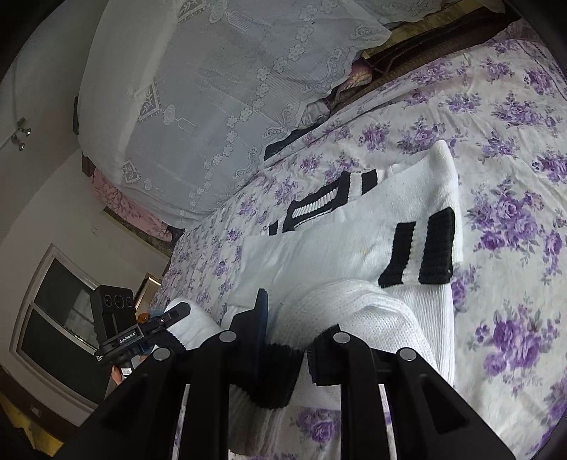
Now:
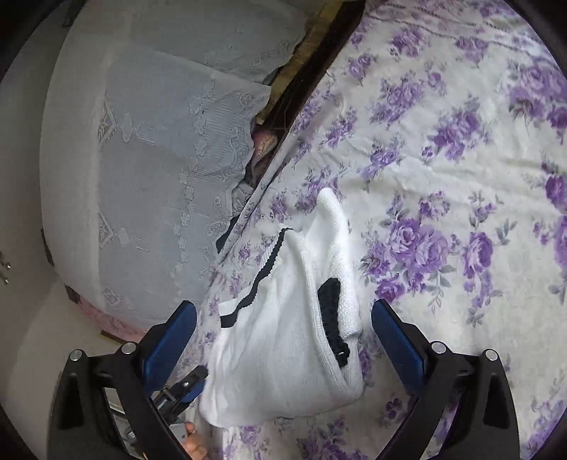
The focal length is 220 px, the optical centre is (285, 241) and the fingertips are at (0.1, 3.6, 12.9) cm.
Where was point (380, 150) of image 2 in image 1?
[497, 140]
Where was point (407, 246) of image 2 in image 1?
[510, 216]
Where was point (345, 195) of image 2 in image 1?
[458, 155]
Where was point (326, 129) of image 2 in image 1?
[447, 96]
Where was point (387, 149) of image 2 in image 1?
[504, 143]
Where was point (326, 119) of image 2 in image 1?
[450, 89]
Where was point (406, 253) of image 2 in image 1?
[508, 220]
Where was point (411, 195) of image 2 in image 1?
[520, 185]
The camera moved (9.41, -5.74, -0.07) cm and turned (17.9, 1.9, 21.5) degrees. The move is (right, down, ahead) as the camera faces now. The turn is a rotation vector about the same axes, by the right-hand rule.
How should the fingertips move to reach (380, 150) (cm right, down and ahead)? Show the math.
Match in image 1: (497, 140)
Lens distortion: too large to triangulate
Estimated depth: about 18.2 cm
Right of the camera: about 9.1 cm
Down from the camera: about -8.7 cm
From the fingertips = (right, down, depth) - fingertips = (9.1, -8.7, 18.2) - (0.1, 3.6, 12.9) = (9.0, -12.3, 5.3) cm
Between the fingers? no
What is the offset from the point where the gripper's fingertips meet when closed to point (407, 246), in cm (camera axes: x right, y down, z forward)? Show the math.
Match in image 1: (510, 216)
Lens distortion: too large to triangulate
Estimated depth: about 12.5 cm
Right of the camera: about 7.9 cm
Down from the camera: about 0.3 cm
From the fingertips = (right, down, depth) - fingertips = (7.9, 0.3, 12.5) - (0.1, 3.6, 12.9) = (7.8, -3.3, -0.4) cm
Between the fingers? no
